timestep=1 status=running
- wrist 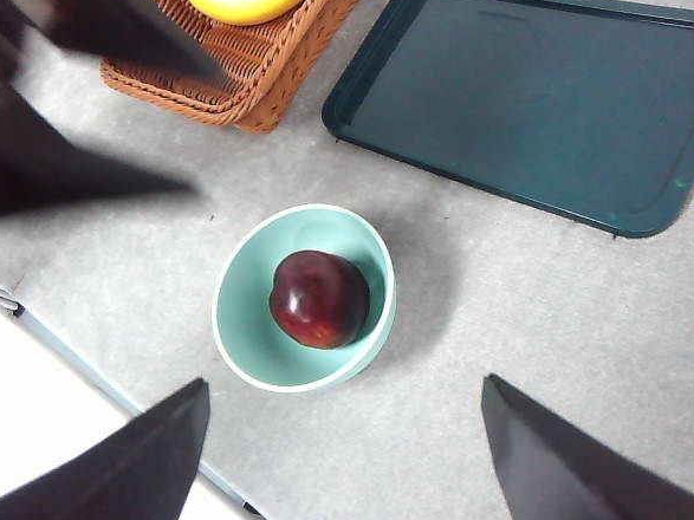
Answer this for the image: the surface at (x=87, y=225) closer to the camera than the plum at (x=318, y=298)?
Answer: No.
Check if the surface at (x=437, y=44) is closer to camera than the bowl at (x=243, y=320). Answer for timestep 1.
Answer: No.
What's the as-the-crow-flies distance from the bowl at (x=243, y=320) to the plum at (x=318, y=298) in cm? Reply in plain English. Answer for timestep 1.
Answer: I'd say 6.7 cm.
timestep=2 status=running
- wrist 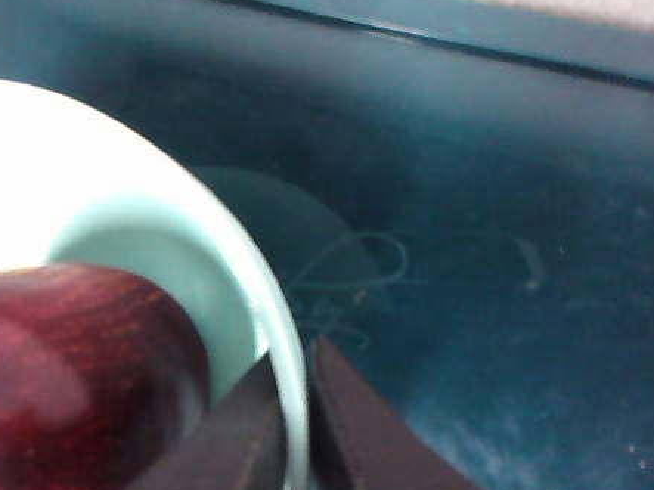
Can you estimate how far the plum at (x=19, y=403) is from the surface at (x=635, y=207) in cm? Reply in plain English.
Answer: Best guess: 12.3 cm.
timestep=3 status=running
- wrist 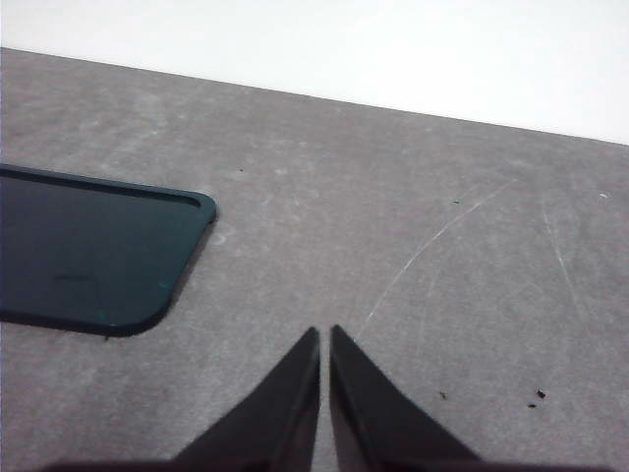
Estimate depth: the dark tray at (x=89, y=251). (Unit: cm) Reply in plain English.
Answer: 31.0 cm or so.
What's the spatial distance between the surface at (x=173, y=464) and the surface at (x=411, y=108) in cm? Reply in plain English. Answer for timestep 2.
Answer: 9.9 cm
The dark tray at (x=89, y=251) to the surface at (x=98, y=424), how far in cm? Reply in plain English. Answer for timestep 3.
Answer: roughly 13.7 cm
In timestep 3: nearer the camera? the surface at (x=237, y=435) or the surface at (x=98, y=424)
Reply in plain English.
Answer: It looks like the surface at (x=237, y=435) is nearer.
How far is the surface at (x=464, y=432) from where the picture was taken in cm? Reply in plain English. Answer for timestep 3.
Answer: 23.5 cm.
